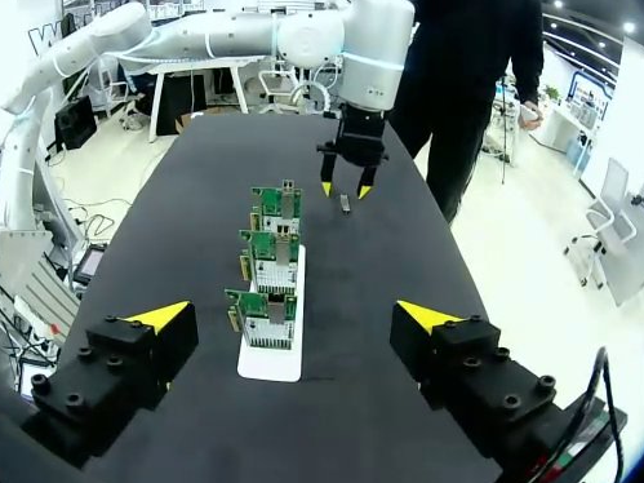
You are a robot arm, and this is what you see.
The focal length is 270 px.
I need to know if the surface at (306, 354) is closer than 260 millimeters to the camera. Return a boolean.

false

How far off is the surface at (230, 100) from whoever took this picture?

About 2722 millimeters.

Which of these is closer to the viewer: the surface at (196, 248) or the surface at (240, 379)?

The surface at (240, 379) is nearer the lens.

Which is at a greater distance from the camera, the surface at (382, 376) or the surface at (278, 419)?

The surface at (382, 376), I'd say.

